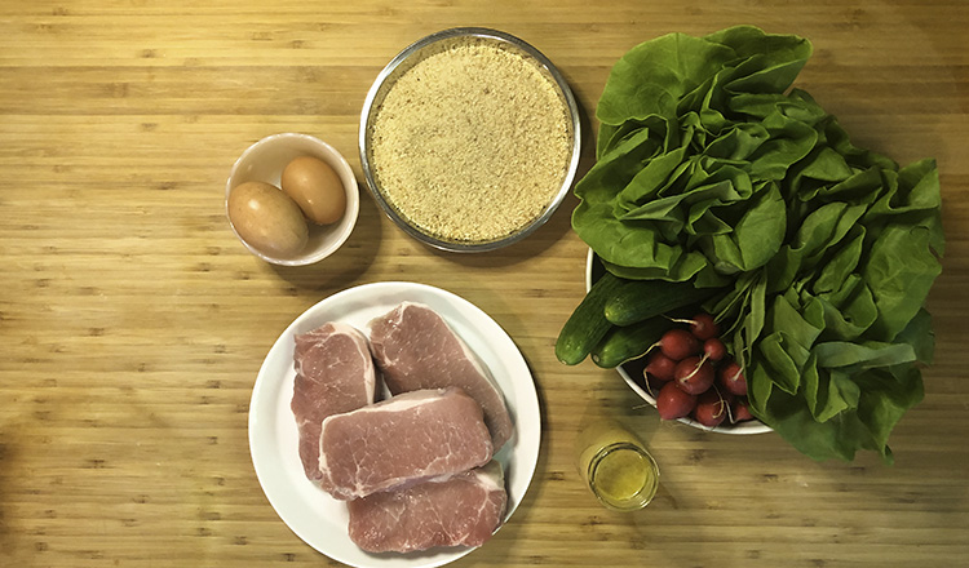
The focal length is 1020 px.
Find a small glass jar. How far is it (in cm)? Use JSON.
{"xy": [616, 466], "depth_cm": 70.2}
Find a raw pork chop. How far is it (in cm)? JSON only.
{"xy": [402, 442], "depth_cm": 70.2}
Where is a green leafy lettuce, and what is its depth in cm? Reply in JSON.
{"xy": [770, 231], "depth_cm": 59.0}
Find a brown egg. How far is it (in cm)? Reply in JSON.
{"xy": [268, 220], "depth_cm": 67.3}
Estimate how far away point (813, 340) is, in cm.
57.3
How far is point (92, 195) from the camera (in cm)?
74.6
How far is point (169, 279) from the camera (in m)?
0.745
